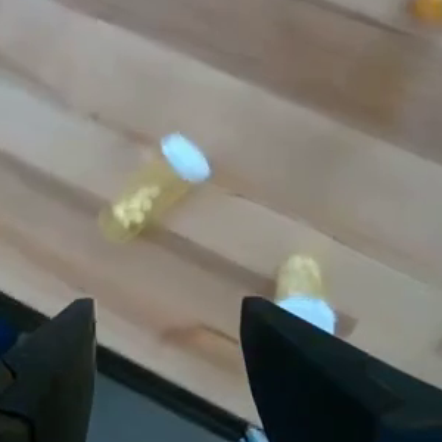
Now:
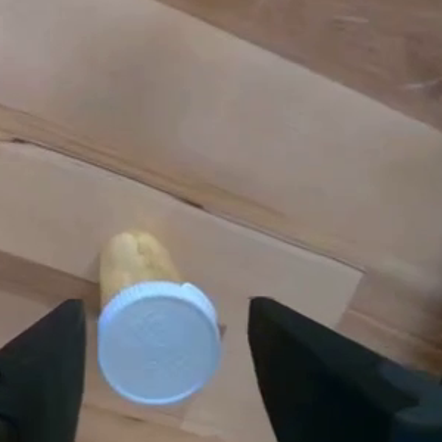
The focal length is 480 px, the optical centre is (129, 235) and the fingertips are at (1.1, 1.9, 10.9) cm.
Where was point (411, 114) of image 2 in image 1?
out of view
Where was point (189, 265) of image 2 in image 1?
[333, 280]
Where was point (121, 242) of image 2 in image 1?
[293, 260]
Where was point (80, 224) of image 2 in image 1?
[269, 247]
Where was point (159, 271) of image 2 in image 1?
[313, 281]
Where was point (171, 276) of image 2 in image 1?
[314, 290]
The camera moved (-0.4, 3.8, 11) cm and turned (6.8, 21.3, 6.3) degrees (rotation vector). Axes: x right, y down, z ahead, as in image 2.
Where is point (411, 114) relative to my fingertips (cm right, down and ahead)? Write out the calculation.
Same point in image 1: out of view, so can't triangulate
Depth ≈ 15.7 cm
Right of the camera = (x - centre x) × depth / focal length = (411 - 129) × 15.7 / 480 = 9.2 cm
Down from the camera = (y - centre y) × depth / focal length = (114 - 235) × 15.7 / 480 = -4.0 cm
From the fingertips = (right, down, depth) - fingertips = (9.2, -4.0, 15.7) - (1.1, 1.9, 10.9) = (8.1, -5.9, 4.8) cm
Is that point where the fingertips would close? no
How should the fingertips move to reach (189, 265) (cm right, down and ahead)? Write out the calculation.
Same point in image 1: (333, 280)
Lens distortion: small
Without the rotation = (333, 280) rotated by (-6.8, -21.3, -6.3) degrees = (152, 321)
Shift in y = 321 - 265 = 56 px
Pixels from centre = 321 - 235 = 86 px
Depth = (focal length × move down - pixels from centre × move ahead) / shift = (480 × 3.8 - 86 × 11) / 56 = (1824 - 946) / 56 = 878 / 56 = 15.7 cm
Right of the camera = (x - centre x) × depth / focal length = (189 - 129) × 15.7 / 480 = 2.0 cm
Down from the camera = (y - centre y) × depth / focal length = (265 - 235) × 15.7 / 480 = 1.0 cm
From the fingertips = (right, down, depth) - fingertips = (2.0, 1.0, 15.7) - (1.1, 1.9, 10.9) = (0.9, -0.9, 4.8) cm
Is that point where the fingertips would close? no
